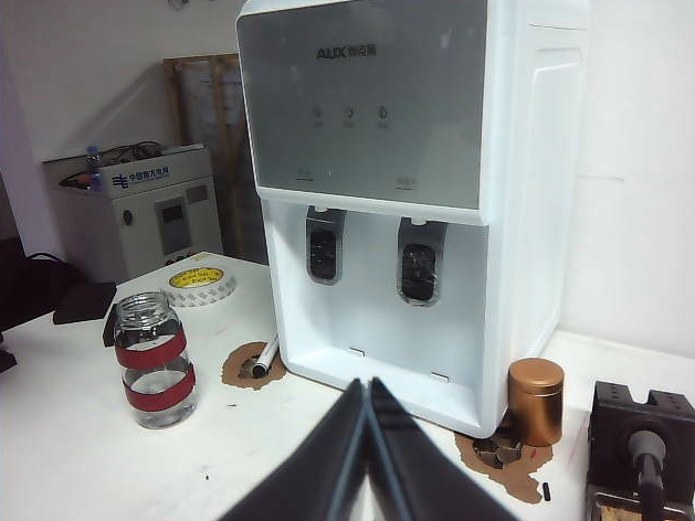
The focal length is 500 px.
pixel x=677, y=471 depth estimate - 36.3 cm
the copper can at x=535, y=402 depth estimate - 43.8 cm
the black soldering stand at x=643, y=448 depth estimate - 34.0 cm
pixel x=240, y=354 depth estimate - 62.5 cm
